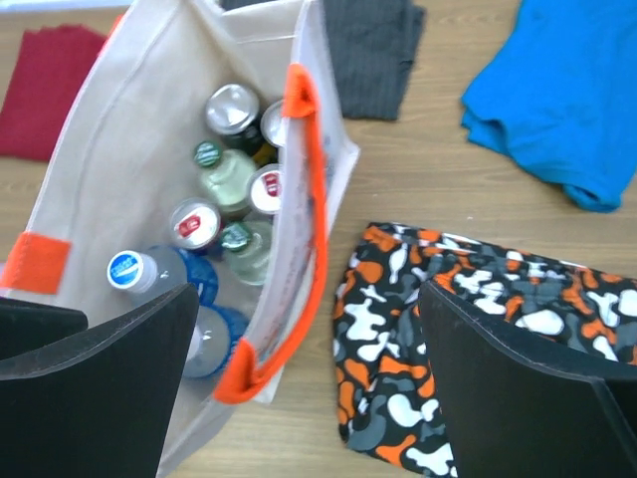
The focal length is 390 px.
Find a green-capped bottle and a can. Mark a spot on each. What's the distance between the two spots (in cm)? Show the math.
Green-capped bottle: pixel (226, 173), depth ≈ 38.3 cm
Can: pixel (233, 117), depth ≈ 38.5 cm
Difference across the image ≈ 5.7 cm
Depth difference = 38.5 - 38.3 = 0.2 cm
Distance = sqrt(difference across the image^2 + depth difference^2) = sqrt(5.7^2 + 0.2^2) = 5.7 cm
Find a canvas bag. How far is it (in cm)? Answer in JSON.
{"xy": [122, 169], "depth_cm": 33.3}
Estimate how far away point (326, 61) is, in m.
0.333
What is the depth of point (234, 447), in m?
0.454
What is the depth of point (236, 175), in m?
0.391
